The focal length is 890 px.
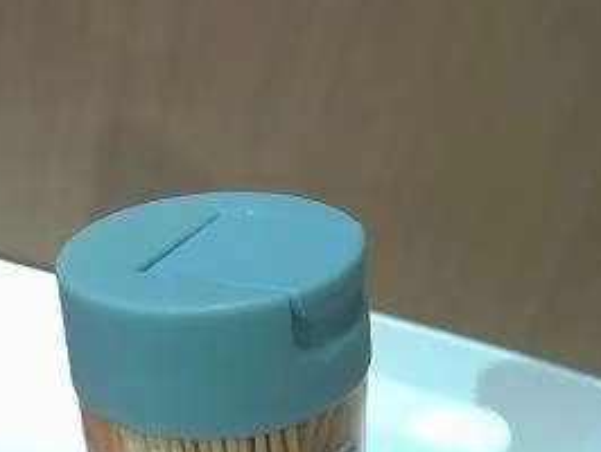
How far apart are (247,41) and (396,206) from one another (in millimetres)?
116

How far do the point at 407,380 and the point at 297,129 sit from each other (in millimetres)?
148

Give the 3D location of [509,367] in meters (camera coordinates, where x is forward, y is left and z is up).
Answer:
(0.360, -0.082, -0.056)

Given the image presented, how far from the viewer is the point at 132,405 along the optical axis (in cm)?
11.5

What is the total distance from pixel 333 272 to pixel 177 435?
30mm

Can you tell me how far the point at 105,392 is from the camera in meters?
0.117

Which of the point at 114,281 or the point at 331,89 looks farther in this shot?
the point at 331,89

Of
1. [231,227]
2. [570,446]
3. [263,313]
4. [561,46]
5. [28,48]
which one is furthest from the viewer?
[28,48]

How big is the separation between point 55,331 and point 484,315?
23.6cm

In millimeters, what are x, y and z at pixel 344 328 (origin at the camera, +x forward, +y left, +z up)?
(121, -6, -14)

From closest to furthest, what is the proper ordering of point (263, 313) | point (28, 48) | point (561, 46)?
point (263, 313)
point (561, 46)
point (28, 48)

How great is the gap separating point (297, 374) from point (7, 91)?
15.18 inches

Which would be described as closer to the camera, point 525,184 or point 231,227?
point 231,227

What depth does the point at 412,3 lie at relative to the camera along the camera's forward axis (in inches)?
16.22

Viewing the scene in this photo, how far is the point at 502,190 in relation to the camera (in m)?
0.459

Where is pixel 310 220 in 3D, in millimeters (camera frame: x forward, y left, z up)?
(134, -1, 1)

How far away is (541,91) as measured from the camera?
428 mm

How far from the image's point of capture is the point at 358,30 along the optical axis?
16.58 inches

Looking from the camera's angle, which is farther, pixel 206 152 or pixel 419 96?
pixel 206 152

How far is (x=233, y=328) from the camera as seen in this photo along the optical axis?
10.9 centimetres

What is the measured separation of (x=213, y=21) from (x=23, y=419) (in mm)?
213

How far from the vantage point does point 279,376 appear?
11.4cm

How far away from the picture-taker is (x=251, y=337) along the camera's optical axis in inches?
4.35
